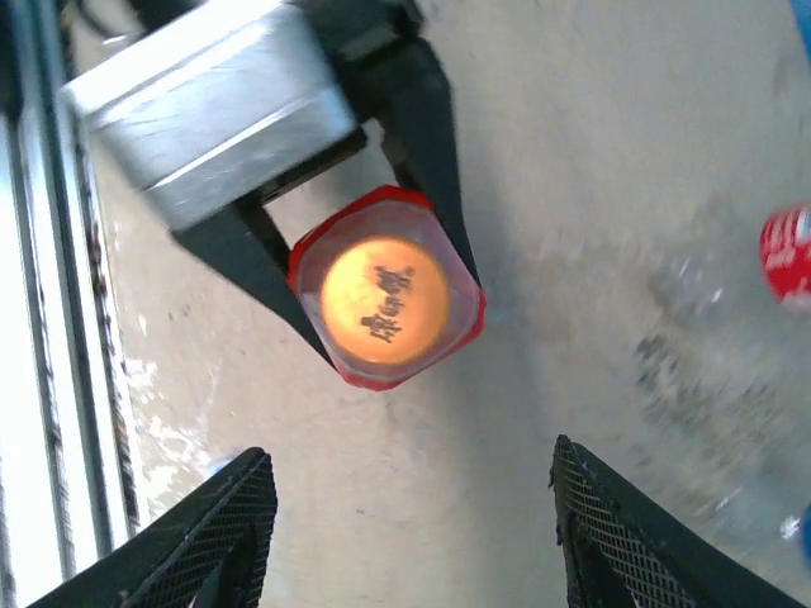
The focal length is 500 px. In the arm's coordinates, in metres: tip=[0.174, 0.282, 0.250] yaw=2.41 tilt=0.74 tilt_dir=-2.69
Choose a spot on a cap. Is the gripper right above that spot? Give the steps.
Cap: pixel (384, 290)
Spot straight below the gripper: (296, 420)
Offset right in the image ≈ -0.004 m
Offset up in the image ≈ 0.036 m
Image right, in the arm's axes = (cos(yaw), sin(yaw)) = (cos(2.41), sin(2.41)) = (-0.744, 0.668)
Image up, in the arm's axes = (-sin(yaw), cos(yaw)) = (-0.668, -0.744)
Move = offset right * image right + offset up * image up = -0.004 * (-0.744, 0.668) + 0.036 * (-0.668, -0.744) = (-0.021, -0.029) m
Target = tip + move = (0.174, 0.282) + (-0.021, -0.029) = (0.153, 0.253) m
Length of the move = sqrt((-0.021)^2 + (-0.029)^2) = 0.036 m
Lined up (within 0.02 m)? 0.036 >= 0.02, so no
